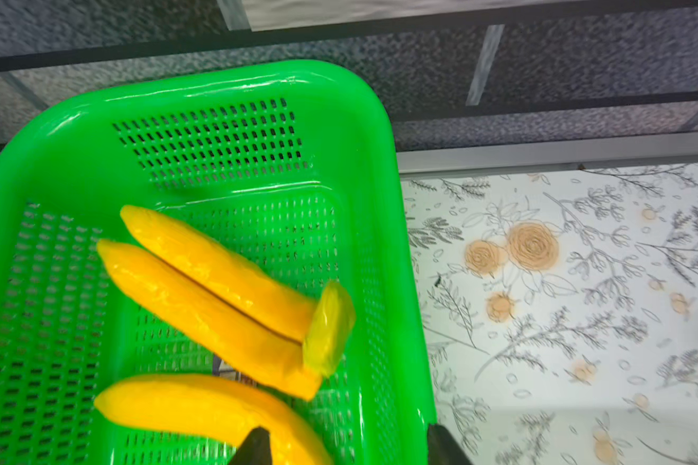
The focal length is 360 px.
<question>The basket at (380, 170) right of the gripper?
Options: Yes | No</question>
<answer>Yes</answer>
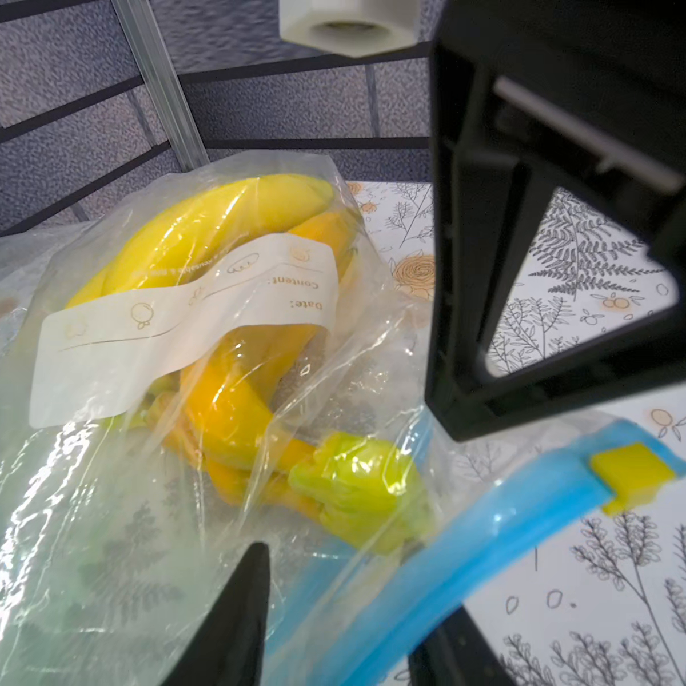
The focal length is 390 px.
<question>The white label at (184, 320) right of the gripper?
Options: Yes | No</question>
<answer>No</answer>
